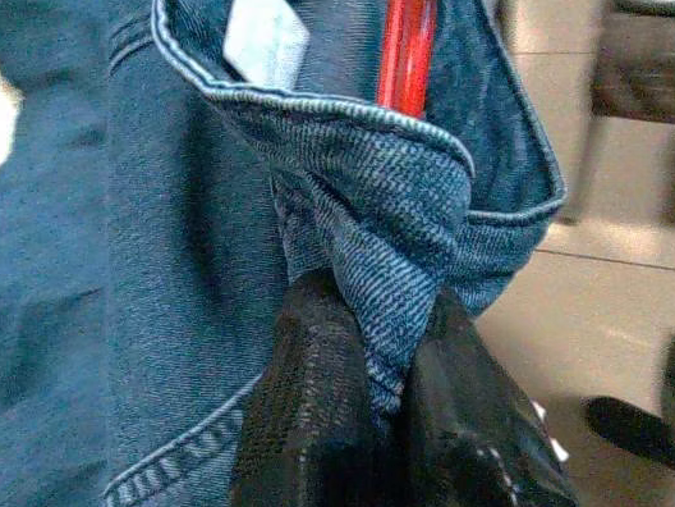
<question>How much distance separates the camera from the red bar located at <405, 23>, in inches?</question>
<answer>Approx. 4.0 in</answer>
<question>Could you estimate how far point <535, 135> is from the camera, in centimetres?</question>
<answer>Approx. 11.5 cm</answer>
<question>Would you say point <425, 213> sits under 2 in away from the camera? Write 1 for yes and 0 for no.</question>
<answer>0</answer>
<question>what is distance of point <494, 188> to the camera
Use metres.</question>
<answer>Approx. 0.119 m</answer>
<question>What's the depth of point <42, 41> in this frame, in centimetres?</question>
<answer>Approx. 26.2 cm</answer>
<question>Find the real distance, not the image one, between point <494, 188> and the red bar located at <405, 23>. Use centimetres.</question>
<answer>Approx. 4.1 cm</answer>
